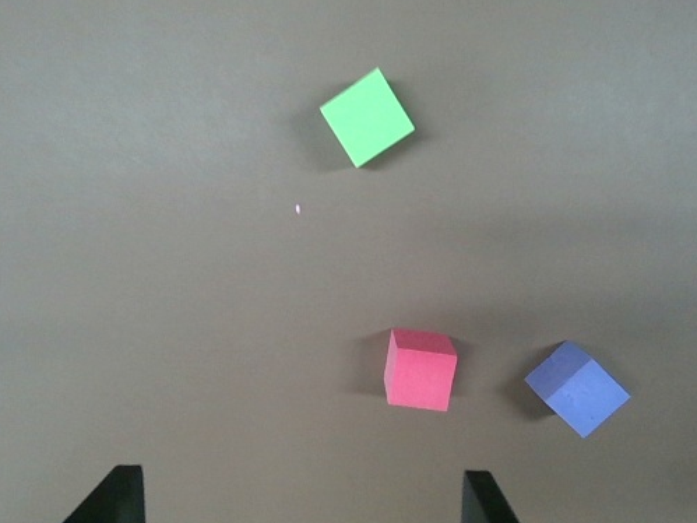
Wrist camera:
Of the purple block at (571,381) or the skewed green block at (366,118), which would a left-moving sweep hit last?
the skewed green block
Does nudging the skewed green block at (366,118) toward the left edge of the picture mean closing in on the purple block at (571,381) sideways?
no
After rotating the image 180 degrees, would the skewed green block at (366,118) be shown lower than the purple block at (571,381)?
yes
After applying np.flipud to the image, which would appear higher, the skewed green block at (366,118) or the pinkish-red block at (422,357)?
the pinkish-red block
